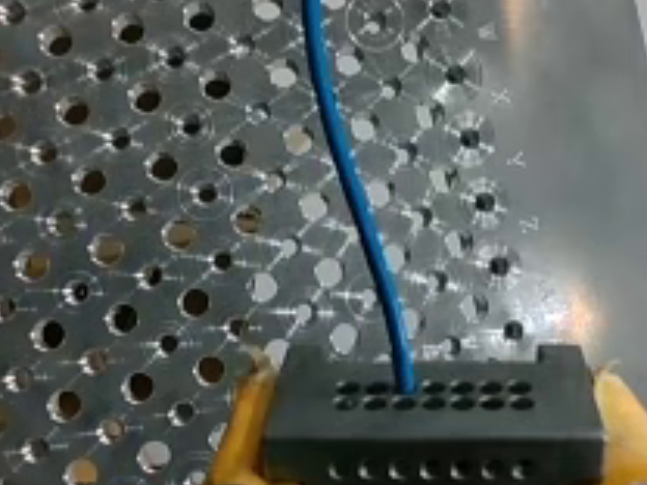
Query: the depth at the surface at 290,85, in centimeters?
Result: About 27.8 cm
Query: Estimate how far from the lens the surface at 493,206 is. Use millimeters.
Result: About 280 mm
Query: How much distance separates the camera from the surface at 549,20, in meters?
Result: About 0.285 m
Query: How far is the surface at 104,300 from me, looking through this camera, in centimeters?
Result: About 27.1 cm
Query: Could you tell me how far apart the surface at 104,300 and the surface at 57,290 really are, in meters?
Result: About 0.013 m
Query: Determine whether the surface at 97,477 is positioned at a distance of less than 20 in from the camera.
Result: Yes
